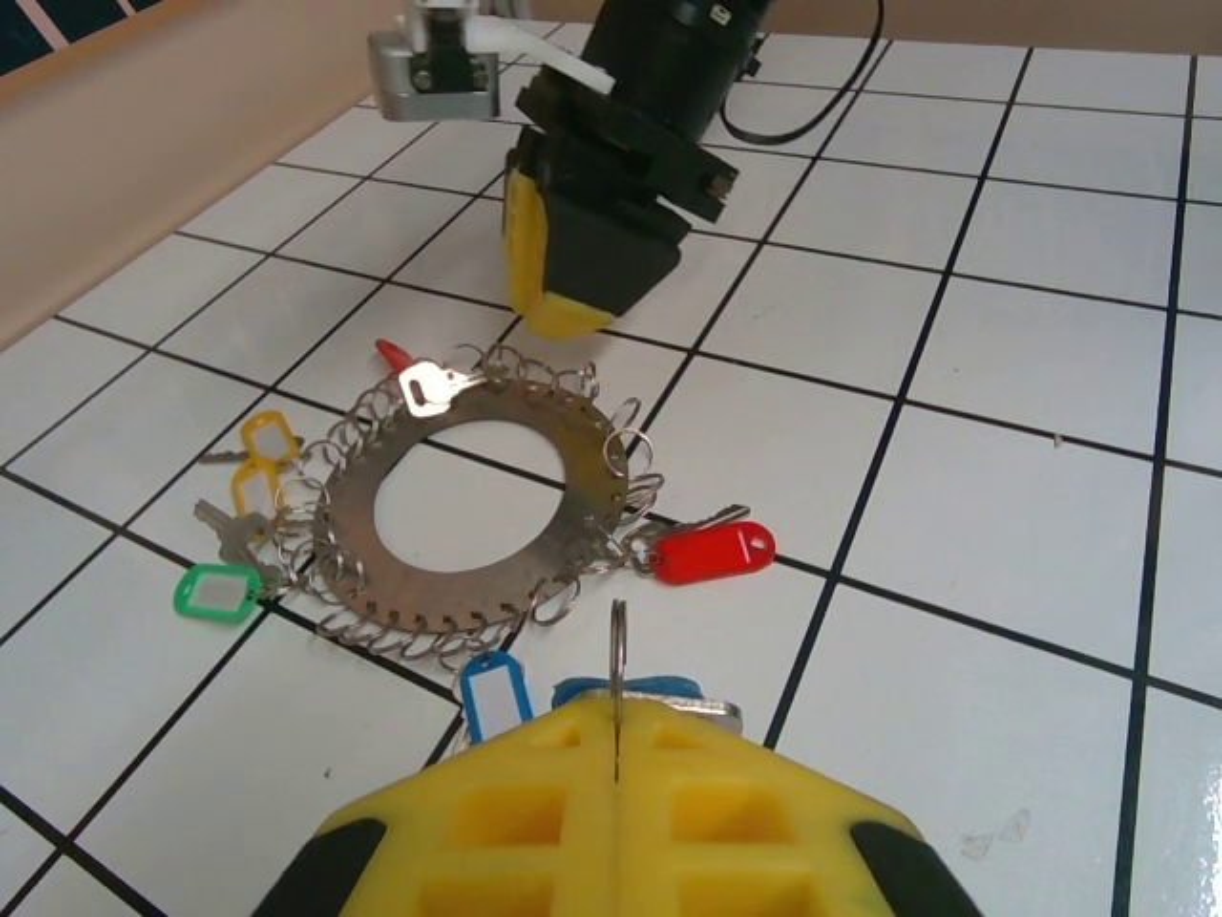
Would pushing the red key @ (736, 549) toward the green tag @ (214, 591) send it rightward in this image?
no

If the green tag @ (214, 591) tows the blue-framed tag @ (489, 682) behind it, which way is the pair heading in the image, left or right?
left

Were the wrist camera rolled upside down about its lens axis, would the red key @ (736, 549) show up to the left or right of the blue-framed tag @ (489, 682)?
left

